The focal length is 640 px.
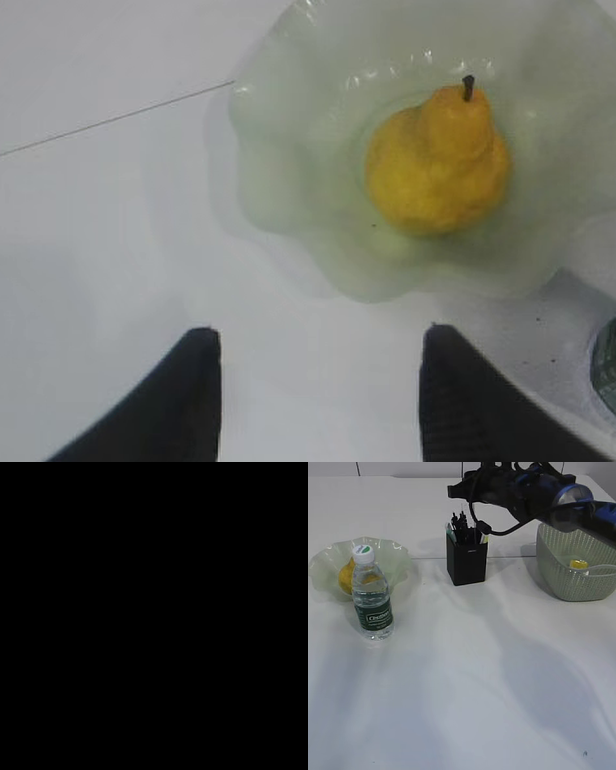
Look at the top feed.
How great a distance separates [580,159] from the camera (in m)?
0.337

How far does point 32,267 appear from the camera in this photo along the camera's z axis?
1.338ft

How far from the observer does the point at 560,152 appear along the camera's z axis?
1.166 feet

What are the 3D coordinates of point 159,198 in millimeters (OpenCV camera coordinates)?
(-95, -21, 412)

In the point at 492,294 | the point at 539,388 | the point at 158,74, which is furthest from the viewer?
the point at 158,74

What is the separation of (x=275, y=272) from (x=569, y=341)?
162 mm

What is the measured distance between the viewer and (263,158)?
35.9cm

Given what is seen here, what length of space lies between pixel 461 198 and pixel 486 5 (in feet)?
0.449

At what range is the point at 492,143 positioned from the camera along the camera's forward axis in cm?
31.8

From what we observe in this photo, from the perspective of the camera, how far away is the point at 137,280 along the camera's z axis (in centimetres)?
39.0

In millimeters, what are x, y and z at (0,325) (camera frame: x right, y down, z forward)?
(-186, 57, 395)

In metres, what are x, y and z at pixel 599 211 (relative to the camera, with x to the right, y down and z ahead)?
(0.133, -0.009, 0.295)

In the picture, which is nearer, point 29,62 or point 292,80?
point 292,80

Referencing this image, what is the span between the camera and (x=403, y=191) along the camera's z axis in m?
0.323

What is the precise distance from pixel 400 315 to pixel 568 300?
0.087m

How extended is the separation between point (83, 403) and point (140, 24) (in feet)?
0.904

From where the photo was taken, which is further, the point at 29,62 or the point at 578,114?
the point at 29,62

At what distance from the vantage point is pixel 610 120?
12.94 inches

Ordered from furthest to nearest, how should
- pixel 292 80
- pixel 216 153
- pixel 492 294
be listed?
pixel 216 153 > pixel 292 80 > pixel 492 294

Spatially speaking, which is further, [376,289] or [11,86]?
[11,86]

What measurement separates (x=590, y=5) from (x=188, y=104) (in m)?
0.255

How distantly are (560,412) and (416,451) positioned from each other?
0.238ft

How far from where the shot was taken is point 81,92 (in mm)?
462
